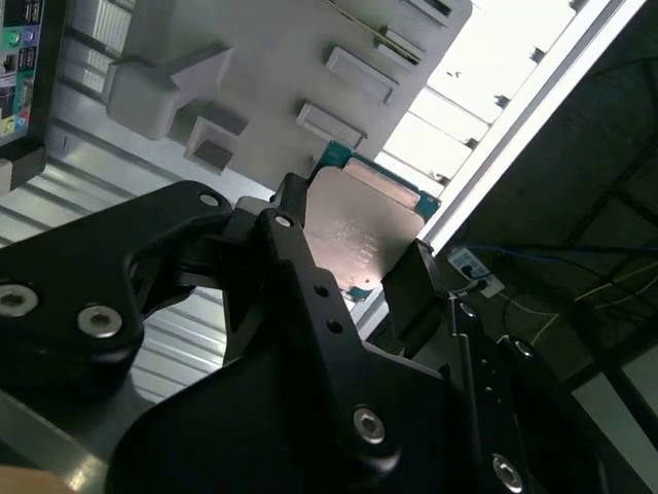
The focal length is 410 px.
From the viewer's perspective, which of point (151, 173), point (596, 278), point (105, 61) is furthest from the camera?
point (596, 278)

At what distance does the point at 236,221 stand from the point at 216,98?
25.7cm

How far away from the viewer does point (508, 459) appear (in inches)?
2.72

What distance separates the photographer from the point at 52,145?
364mm

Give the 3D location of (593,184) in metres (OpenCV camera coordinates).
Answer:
(0.798, -0.180, 1.207)

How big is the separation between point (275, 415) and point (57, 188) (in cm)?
41.8

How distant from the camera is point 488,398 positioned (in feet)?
0.27

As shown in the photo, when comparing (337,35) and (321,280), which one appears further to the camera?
(337,35)

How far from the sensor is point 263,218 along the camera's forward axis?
10.6cm

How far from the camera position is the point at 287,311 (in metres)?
0.08

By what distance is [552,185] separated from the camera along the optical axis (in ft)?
3.99

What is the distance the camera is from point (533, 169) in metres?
1.19

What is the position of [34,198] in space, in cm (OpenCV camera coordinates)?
(-28.7, -4.6, 39.4)

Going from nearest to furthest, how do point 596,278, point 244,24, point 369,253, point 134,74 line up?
point 369,253 → point 134,74 → point 244,24 → point 596,278

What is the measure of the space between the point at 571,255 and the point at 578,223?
0.381 ft

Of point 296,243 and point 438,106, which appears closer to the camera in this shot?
point 296,243

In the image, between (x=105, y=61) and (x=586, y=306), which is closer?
(x=105, y=61)

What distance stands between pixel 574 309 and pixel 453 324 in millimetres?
1579

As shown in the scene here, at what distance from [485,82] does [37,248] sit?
1.104 feet

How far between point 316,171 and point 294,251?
49 mm

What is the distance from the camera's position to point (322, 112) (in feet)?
1.06

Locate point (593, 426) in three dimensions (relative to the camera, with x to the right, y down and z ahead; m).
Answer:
(0.061, 0.041, 0.092)

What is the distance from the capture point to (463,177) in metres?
0.36
